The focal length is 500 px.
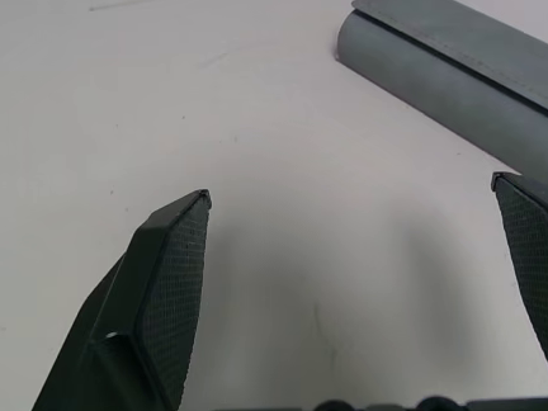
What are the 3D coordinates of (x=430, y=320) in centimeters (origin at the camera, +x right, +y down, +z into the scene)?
(5.3, 3.9, 16.6)

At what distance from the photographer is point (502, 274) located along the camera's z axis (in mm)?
175

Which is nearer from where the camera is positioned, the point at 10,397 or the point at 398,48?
the point at 10,397

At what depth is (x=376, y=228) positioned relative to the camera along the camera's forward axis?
19.0cm

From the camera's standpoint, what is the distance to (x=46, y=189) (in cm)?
21.1

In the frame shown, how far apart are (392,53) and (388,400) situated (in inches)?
5.78

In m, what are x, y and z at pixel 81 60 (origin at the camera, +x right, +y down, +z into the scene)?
(-0.100, -0.076, 0.265)

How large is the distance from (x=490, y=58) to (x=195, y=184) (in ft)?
0.44

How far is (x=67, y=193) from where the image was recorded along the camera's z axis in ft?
0.69

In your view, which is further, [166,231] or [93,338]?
[166,231]

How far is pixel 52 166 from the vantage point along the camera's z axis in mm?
218

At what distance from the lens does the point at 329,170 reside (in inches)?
8.24

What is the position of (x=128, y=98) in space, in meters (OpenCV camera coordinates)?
(-0.070, -0.052, 0.244)

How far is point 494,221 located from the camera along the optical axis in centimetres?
18.9

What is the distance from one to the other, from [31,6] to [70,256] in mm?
189

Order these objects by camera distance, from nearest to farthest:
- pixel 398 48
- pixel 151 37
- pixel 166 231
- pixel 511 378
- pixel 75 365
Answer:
pixel 75 365 < pixel 166 231 < pixel 511 378 < pixel 398 48 < pixel 151 37

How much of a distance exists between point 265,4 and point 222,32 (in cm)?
3.8

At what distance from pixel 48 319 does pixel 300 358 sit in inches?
3.38

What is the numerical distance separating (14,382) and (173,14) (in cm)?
21.1

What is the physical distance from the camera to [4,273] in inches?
7.39

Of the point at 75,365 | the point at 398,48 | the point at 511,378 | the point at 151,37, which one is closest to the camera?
the point at 75,365

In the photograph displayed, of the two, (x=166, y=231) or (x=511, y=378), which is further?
(x=511, y=378)

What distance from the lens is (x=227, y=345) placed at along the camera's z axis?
0.17 m
